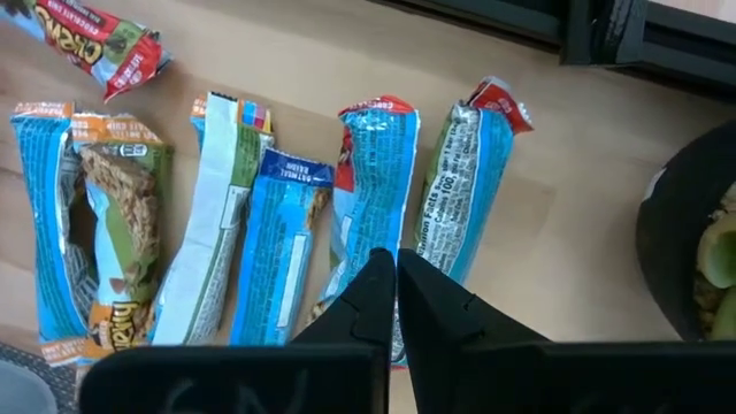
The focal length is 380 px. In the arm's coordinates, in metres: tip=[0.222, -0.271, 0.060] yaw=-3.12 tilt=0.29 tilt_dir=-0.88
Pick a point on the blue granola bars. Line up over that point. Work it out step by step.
Blue granola bars: at (374, 197)
Going straight down, the gripper lands at: (412, 233)
Offset right in the image ≈ -0.016 m
Offset up in the image ≈ 0.015 m
Image right, in the arm's axes = (cos(yaw), sin(yaw)) = (cos(-3.12), sin(-3.12)) = (-1.000, -0.022)
Image up, in the arm's axes = (-sin(yaw), cos(yaw)) = (0.022, -1.000)
Move = offset right × image right + offset up × image up = -0.016 × (-1.000, -0.022) + 0.015 × (0.022, -1.000) = (0.016, -0.015) m
Goal = tip + move = (0.222, -0.271) + (0.016, -0.015) = (0.238, -0.286) m
Length of the move = √(0.016² + (-0.015)²) = 0.022 m
Lined up already (within 0.02 m)? 0.022 ≥ 0.02, so no
